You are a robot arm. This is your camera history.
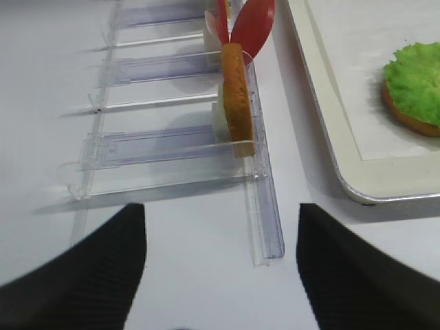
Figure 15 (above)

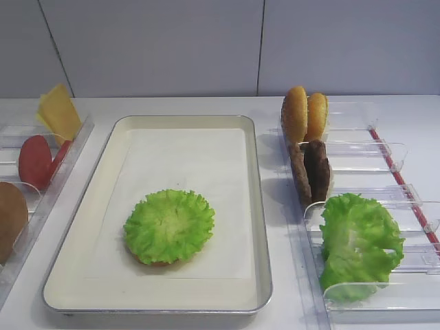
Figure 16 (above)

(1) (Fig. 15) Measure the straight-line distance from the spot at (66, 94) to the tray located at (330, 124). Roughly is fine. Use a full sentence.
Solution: Going straight from the spot at (66, 94) to the tray located at (330, 124) covers 31 cm.
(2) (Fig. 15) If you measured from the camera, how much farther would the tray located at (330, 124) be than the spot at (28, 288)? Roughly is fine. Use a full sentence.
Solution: The tray located at (330, 124) is farther from the camera than the spot at (28, 288) by 27 cm.
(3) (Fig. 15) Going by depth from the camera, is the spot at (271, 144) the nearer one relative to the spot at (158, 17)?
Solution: yes
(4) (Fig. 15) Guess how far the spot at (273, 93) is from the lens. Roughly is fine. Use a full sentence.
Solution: The distance from the camera to the spot at (273, 93) comes out to 39 cm.
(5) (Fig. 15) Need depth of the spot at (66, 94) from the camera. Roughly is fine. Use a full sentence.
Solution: From where the picture was taken, the spot at (66, 94) is about 42 cm away.
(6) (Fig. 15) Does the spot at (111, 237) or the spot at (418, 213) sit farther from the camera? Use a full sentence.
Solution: Of the spot at (111, 237) and the spot at (418, 213), the one sitting further away is the spot at (418, 213).
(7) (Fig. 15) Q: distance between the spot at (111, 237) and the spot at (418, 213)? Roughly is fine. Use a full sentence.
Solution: Taking depth into account, the spot at (111, 237) and the spot at (418, 213) are 30 cm apart.
